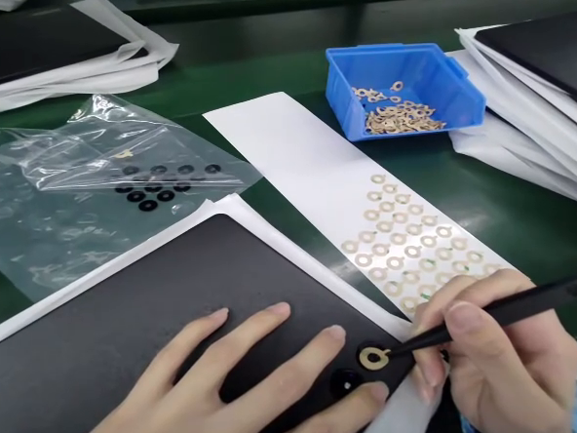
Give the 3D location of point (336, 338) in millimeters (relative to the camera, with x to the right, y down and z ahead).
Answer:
(24, 78, 153)

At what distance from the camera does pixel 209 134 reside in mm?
307

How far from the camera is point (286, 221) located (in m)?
0.251

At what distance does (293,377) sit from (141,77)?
410 mm

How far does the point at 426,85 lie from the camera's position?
1.015ft

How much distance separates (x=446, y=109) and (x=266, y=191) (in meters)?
0.218

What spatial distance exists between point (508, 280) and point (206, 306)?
0.496 feet

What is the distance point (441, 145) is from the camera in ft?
0.981

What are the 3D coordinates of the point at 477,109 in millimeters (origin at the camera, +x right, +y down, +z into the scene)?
(170, -128, 249)

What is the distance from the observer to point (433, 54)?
28.2cm

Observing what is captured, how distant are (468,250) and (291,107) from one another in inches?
9.95

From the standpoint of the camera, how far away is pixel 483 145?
0.264 m

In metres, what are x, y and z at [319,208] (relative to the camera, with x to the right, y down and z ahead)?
(0.027, -0.010, 0.255)

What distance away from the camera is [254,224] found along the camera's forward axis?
20.8 cm

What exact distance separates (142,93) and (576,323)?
1.723ft

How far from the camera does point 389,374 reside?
15.2 centimetres

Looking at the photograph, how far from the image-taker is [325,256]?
23.2cm
